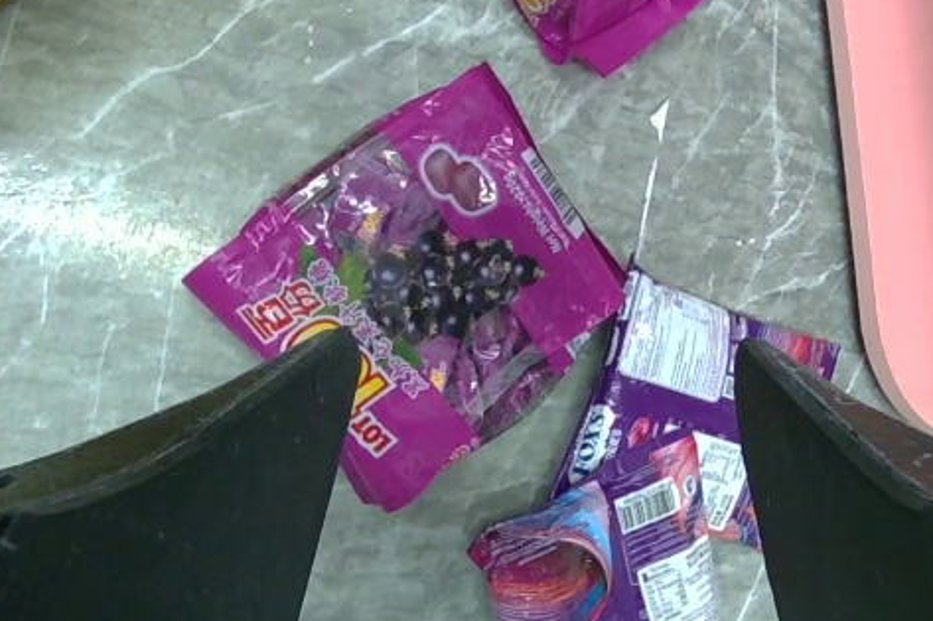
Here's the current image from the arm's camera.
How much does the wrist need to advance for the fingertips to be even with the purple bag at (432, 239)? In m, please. roughly 0.139 metres
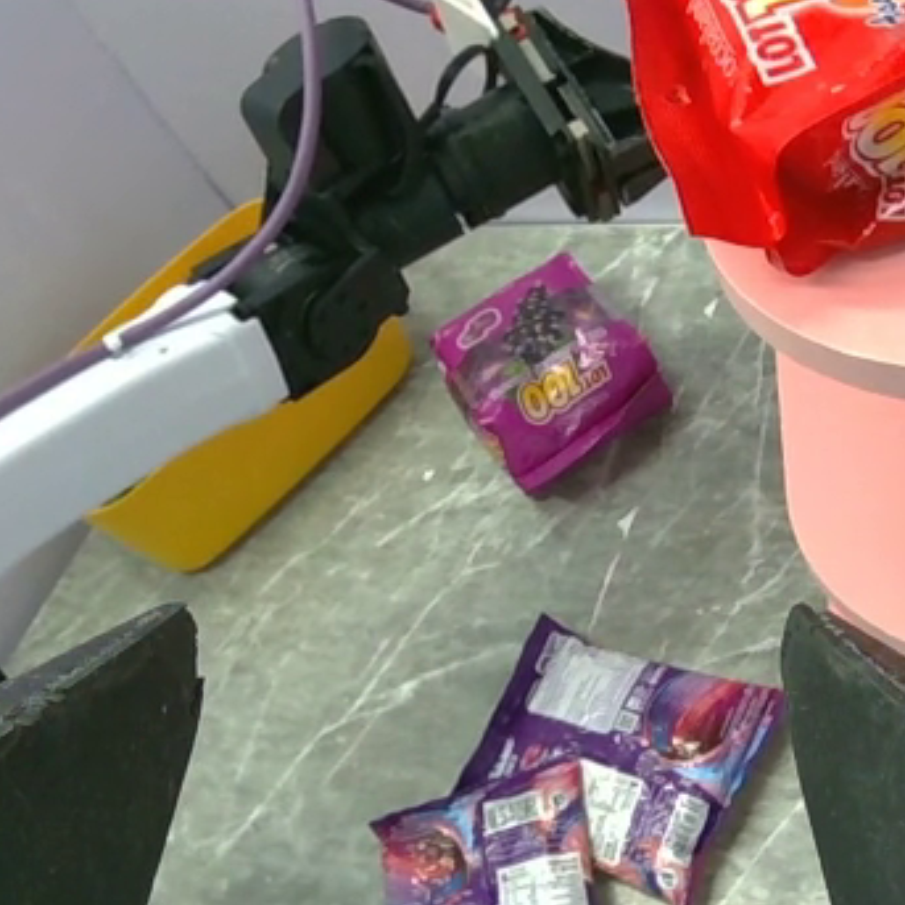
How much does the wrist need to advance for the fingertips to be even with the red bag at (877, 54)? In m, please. roughly 0.168 metres
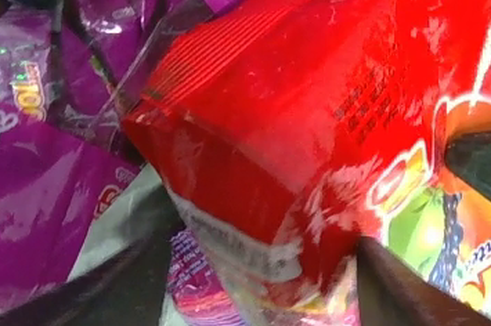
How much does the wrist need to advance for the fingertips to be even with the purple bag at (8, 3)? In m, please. roughly 0.017 metres
